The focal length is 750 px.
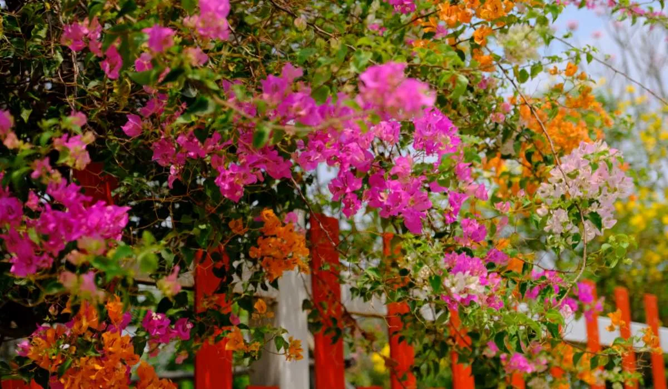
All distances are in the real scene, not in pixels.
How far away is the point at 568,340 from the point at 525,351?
658 mm

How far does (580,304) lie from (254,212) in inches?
74.2

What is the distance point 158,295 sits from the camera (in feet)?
9.40

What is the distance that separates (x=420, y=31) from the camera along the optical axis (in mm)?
2068

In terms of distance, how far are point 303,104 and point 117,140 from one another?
63cm

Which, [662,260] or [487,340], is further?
[662,260]

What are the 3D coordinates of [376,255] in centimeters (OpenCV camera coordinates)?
(11, 17, 204)

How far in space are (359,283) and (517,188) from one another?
0.99 meters

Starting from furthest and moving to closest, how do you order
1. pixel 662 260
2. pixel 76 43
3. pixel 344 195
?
1. pixel 662 260
2. pixel 344 195
3. pixel 76 43

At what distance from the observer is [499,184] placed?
297 cm

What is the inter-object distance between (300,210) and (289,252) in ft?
1.73

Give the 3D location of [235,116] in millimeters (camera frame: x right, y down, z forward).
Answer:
(-158, -126, 1209)

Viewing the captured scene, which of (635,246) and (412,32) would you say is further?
(412,32)

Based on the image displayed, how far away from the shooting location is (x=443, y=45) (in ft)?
4.49

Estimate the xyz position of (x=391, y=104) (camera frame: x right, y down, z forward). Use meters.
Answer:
(0.07, -0.11, 0.91)

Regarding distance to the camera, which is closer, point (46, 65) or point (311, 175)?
point (46, 65)

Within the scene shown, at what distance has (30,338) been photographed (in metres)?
1.53

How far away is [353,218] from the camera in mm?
1920

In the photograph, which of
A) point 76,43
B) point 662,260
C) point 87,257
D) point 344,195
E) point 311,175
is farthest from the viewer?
point 662,260

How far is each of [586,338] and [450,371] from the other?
1852 millimetres

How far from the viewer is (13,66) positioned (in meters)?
1.72

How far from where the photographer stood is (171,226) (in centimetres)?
171

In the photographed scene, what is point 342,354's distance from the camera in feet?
7.56
